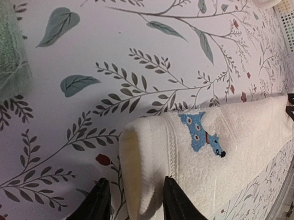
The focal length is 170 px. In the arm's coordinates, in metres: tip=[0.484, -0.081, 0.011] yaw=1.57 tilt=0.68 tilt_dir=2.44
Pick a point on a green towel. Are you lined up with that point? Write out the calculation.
Green towel: pixel (1, 55)
Going straight down, the gripper lands at: (136, 185)
Offset right in the image ≈ -0.079 m
Offset up in the image ≈ 0.075 m
Image right, in the arm's axes = (cos(yaw), sin(yaw)) = (cos(1.57), sin(1.57)) = (0.001, 1.000)
Image up, in the arm's axes = (-sin(yaw), cos(yaw)) = (-1.000, 0.001)
Move = offset right * image right + offset up * image up = -0.079 * (0.001, 1.000) + 0.075 * (-1.000, 0.001) = (-0.075, -0.079) m
Goal = tip + move = (0.484, -0.081) + (-0.075, -0.079) = (0.409, -0.160) m
Distance to move = sqrt((-0.075)^2 + (-0.079)^2) = 0.109 m
Lined up (within 0.02 m)? 0.109 >= 0.02, so no
